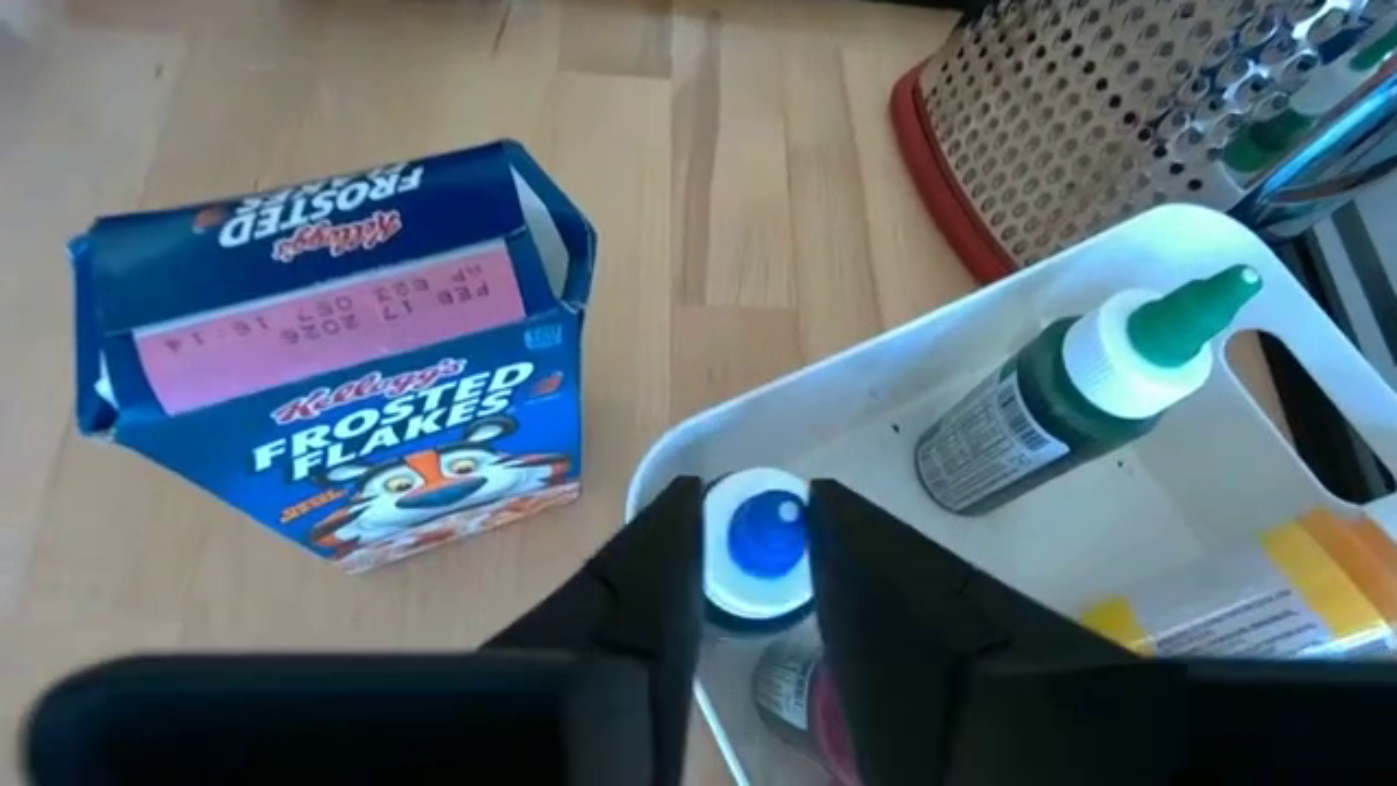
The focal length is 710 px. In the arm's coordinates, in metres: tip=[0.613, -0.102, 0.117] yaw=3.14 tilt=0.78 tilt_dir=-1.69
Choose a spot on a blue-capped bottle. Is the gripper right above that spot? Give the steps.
Blue-capped bottle: at (762, 538)
Going straight down, the gripper lands at: (748, 527)
Error right in the image ≈ 0.002 m
Error up in the image ≈ -0.001 m
Image right, in the arm's axes = (cos(yaw), sin(yaw)) = (cos(3.14), sin(3.14)) = (-1.000, 0.002)
Image up, in the arm's axes = (-sin(yaw), cos(yaw)) = (-0.002, -1.000)
Move = error right × image right + error up × image up = 0.002 × (-1.000, 0.002) + (-0.001) × (-0.002, -1.000) = (-0.002, 0.001) m
Goal = tip + move = (0.613, -0.102) + (-0.002, 0.001) = (0.611, -0.101) m
Length of the move = √((-0.002)² + 0.001²) = 0.002 m
Lined up (within 0.02 m)? 0.002 < 0.02, so yes
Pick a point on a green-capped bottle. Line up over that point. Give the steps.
Green-capped bottle: at (1083, 394)
Going straight down, the gripper lands at: (748, 527)
Error right in the image ≈ 0.086 m
Error up in the image ≈ 0.039 m
Image right, in the arm's axes = (cos(yaw), sin(yaw)) = (cos(3.14), sin(3.14)) = (-1.000, 0.002)
Image up, in the arm's axes = (-sin(yaw), cos(yaw)) = (-0.002, -1.000)
Move = error right × image right + error up × image up = 0.086 × (-1.000, 0.002) + 0.039 × (-0.002, -1.000) = (-0.086, -0.039) m
Goal = tip + move = (0.613, -0.102) + (-0.086, -0.039) = (0.527, -0.141) m
Length of the move = √((-0.086)² + (-0.039)²) = 0.094 m
Already lined up (within 0.02 m)? 0.094 ≥ 0.02, so no
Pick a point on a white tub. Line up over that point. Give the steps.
White tub: at (1048, 284)
Going straight down, the gripper lands at: (748, 527)
Error right in the image ≈ 0.093 m
Error up in the image ≈ 0.078 m
Image right, in the arm's axes = (cos(yaw), sin(yaw)) = (cos(3.14), sin(3.14)) = (-1.000, 0.002)
Image up, in the arm's axes = (-sin(yaw), cos(yaw)) = (-0.002, -1.000)
Move = error right × image right + error up × image up = 0.093 × (-1.000, 0.002) + 0.078 × (-0.002, -1.000) = (-0.093, -0.078) m
Goal = tip + move = (0.613, -0.102) + (-0.093, -0.078) = (0.520, -0.180) m
Length of the move = √((-0.093)² + (-0.078)²) = 0.121 m
Already lined up (within 0.02 m)? 0.121 ≥ 0.02, so no
